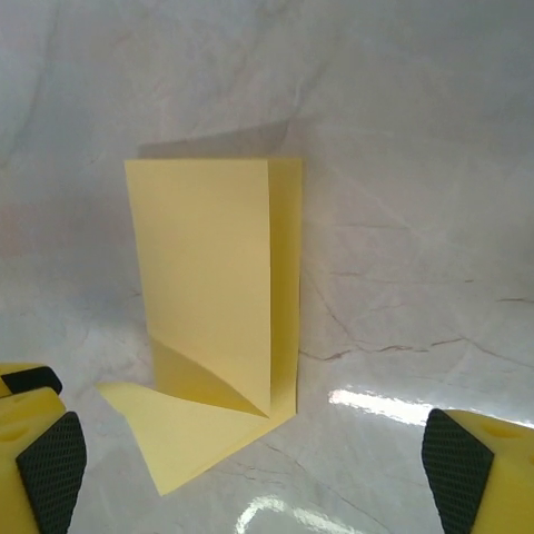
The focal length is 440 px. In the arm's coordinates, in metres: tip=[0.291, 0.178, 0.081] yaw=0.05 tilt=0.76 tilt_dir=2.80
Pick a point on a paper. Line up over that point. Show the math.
Paper: at (218, 221)
Spot straight below the gripper: (392, 342)
Gap right in the picture ≈ -0.065 m
Gap up in the picture ≈ 0.037 m
Picture right, in the arm's axes = (cos(yaw), sin(yaw)) = (cos(0.05), sin(0.05)) = (0.999, 0.050)
Picture up, in the arm's axes = (-sin(yaw), cos(yaw)) = (-0.050, 0.999)
Move = gap right · picture right + gap up · picture up = -0.065 · (0.999, 0.050) + 0.037 · (-0.050, 0.999) = (-0.067, 0.034) m
Goal = tip + move = (0.291, 0.178) + (-0.067, 0.034) = (0.224, 0.212) m
Distance to move = √((-0.067)² + 0.034²) = 0.075 m
Lined up already (within 0.02 m)? 0.075 ≥ 0.02, so no
